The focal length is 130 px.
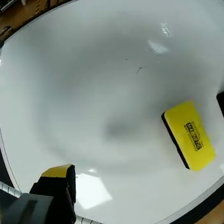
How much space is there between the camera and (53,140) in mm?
214

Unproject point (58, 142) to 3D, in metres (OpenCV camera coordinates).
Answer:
(-0.093, 0.049, 0.212)

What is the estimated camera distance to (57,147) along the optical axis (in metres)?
0.211

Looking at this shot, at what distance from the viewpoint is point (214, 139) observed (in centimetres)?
18.8

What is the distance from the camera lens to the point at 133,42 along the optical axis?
23.8cm

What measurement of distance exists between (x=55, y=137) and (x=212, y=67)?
0.338m

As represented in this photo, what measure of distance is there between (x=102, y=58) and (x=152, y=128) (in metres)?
0.154

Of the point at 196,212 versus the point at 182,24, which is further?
the point at 182,24

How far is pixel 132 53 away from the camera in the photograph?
233 mm

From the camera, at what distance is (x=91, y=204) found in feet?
0.614

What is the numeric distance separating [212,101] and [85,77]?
24.3cm

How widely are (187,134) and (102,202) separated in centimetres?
17.7

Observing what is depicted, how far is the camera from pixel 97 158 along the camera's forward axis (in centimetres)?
20.2

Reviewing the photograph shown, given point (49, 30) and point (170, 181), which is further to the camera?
point (49, 30)

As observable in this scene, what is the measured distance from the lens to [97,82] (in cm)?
22.7

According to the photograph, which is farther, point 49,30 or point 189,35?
point 49,30

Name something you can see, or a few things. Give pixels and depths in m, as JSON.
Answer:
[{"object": "eraser", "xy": [189, 133], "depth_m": 0.171}]

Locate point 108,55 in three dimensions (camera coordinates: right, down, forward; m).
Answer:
(-0.011, -0.105, 0.237)
